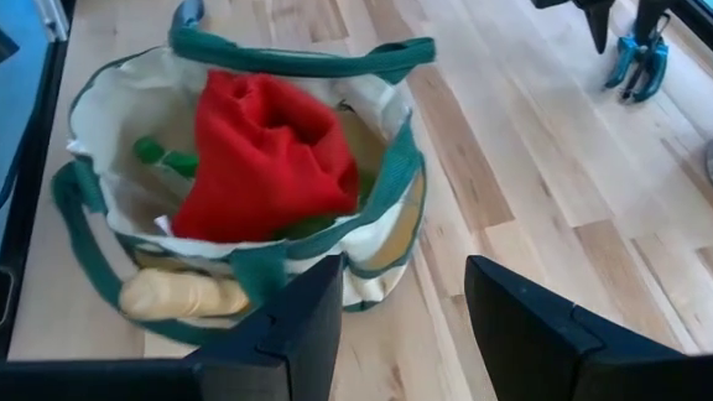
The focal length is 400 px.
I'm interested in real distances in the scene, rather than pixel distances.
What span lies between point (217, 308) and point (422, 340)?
0.170m

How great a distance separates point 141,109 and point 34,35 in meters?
0.342

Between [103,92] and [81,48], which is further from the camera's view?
[81,48]

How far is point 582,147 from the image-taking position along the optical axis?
38.4 cm

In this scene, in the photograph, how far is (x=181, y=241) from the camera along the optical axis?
0.190 meters

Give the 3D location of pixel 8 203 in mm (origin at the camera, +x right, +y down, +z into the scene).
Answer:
(-298, 3, 352)

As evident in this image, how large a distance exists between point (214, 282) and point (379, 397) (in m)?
0.161

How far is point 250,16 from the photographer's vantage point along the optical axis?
0.490m

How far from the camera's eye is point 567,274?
31.9 centimetres

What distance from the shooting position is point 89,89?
229 millimetres

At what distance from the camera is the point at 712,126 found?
0.394 metres

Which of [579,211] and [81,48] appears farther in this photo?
[81,48]

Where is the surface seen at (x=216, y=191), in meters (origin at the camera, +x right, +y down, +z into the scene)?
(-0.074, -0.005, 0.216)

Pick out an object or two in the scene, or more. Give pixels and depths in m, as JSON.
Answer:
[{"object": "gardening bag", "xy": [395, 189], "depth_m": 0.197}]

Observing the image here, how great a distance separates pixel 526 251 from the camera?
330 mm

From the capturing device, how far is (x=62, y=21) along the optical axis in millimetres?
473

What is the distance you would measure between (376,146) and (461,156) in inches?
6.41

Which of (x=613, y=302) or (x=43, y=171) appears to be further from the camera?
(x=43, y=171)
